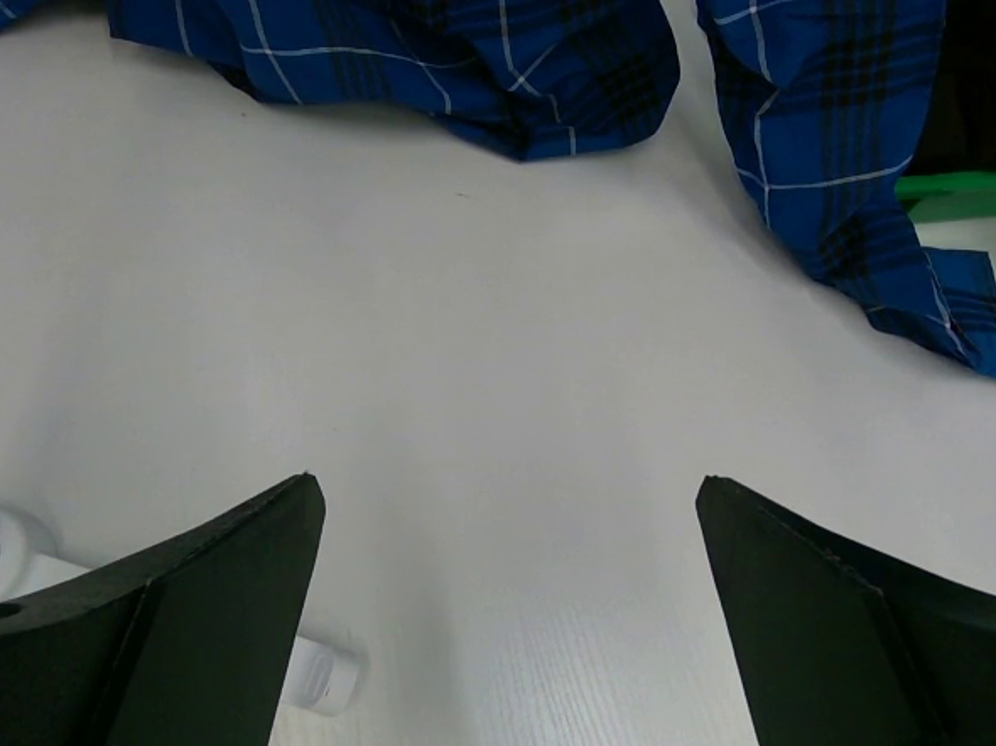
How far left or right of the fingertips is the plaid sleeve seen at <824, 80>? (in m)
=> 0.173 meters right
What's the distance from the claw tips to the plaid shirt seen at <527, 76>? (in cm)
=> ~38.2 centimeters
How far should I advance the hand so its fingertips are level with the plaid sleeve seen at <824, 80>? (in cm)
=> ~30.3 centimeters
